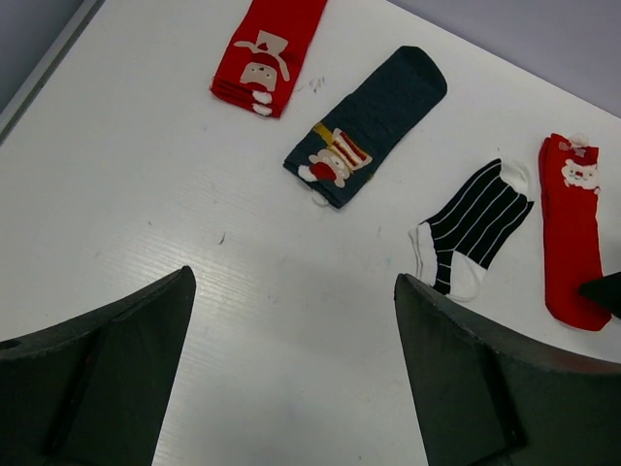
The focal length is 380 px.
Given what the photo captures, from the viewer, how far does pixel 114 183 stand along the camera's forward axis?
36.3 cm

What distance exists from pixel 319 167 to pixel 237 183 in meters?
0.088

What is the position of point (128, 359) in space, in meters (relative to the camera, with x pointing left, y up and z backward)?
(0.046, -0.032, -0.097)

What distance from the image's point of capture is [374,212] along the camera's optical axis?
417 mm

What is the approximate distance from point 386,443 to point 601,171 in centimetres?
45.7

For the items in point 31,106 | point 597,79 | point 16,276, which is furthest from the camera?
point 597,79

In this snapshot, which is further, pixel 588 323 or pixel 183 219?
pixel 588 323

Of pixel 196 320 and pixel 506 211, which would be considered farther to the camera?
pixel 506 211

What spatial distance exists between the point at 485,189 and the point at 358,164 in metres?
0.158

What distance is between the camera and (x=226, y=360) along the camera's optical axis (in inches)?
13.55

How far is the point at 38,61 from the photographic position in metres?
0.400

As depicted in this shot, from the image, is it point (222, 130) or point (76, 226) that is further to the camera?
point (222, 130)

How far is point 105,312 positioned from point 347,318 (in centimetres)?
30.2

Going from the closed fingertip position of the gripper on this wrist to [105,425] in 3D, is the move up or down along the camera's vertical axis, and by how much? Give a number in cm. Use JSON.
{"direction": "down", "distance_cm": 2.6}

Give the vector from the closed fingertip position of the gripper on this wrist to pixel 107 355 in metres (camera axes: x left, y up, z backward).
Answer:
(0.041, -0.010, 0.063)

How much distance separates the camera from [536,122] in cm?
50.7

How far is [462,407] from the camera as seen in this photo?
0.084 m

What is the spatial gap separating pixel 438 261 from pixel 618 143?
36.2cm

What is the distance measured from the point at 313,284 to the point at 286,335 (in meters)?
0.056

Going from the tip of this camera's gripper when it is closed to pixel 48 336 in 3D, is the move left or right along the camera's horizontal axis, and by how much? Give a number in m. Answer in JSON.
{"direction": "left", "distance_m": 0.051}

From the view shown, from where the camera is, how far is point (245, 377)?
1.129ft

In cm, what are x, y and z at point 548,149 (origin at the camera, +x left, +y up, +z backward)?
(-30.7, 10.9, -48.1)

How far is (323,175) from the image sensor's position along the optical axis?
0.400 metres

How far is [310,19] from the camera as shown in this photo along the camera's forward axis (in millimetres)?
456

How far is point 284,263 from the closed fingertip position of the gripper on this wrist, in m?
0.232

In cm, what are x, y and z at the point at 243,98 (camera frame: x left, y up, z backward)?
(7.1, 14.7, -40.7)

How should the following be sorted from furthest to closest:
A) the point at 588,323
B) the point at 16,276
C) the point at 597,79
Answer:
the point at 597,79 → the point at 588,323 → the point at 16,276
